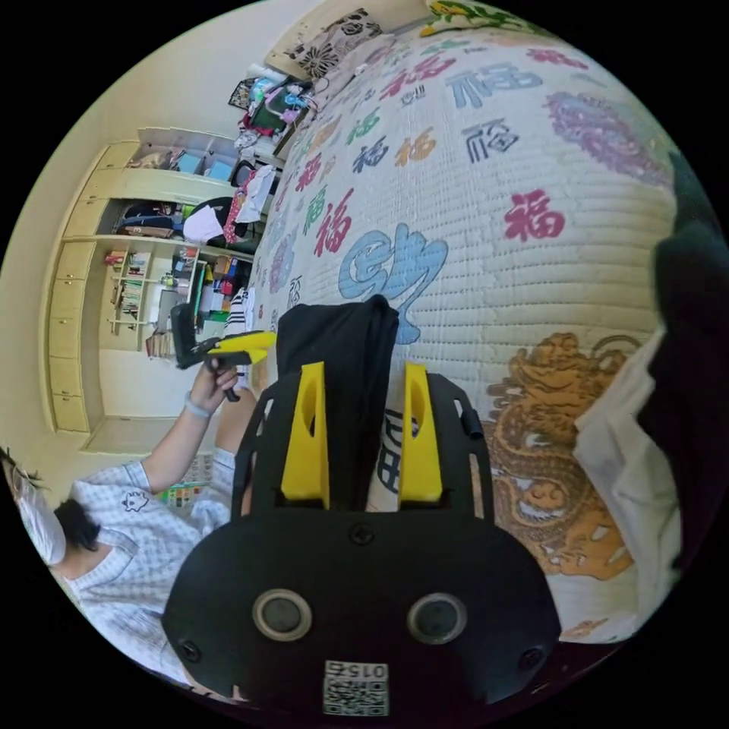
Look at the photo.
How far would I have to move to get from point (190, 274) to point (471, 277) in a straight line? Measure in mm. 3185
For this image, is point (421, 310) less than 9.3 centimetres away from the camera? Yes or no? No.
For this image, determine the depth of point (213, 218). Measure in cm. 141.4
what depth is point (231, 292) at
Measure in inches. 101.5
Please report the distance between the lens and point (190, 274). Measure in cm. 203.8
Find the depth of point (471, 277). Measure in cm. 16.7
